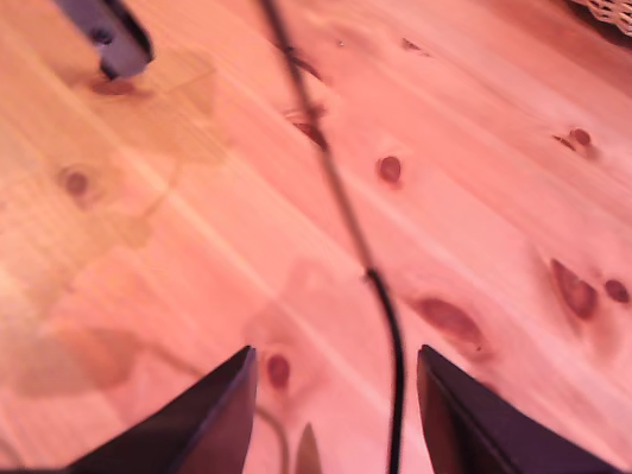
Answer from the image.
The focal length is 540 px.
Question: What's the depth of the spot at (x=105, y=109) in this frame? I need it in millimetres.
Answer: 349 mm

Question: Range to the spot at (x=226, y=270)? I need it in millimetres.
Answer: 288 mm

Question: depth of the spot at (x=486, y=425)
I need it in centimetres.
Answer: 9.0 cm

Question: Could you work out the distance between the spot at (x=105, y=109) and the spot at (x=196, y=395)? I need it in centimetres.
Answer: 29.2 cm

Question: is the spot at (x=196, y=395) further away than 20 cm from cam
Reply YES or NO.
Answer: NO

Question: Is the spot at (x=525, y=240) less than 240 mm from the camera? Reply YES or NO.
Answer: NO

